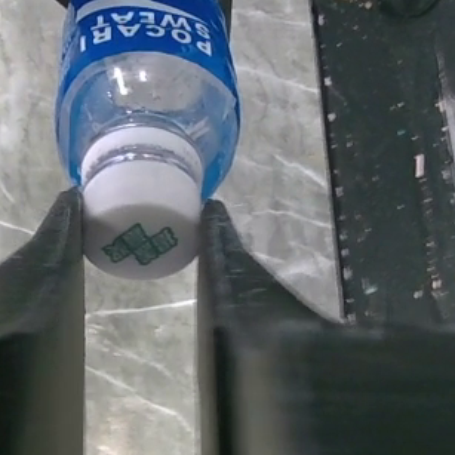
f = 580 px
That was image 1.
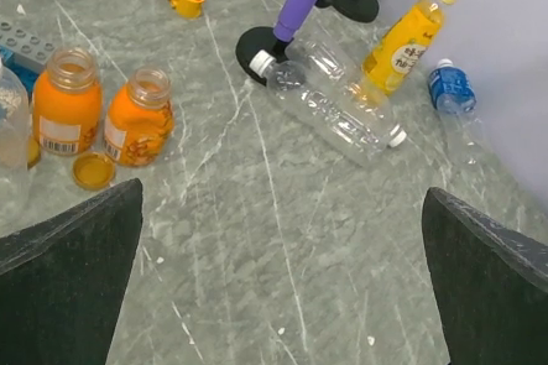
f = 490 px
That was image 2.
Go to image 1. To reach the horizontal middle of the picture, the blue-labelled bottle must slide right.
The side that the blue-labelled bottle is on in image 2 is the right.
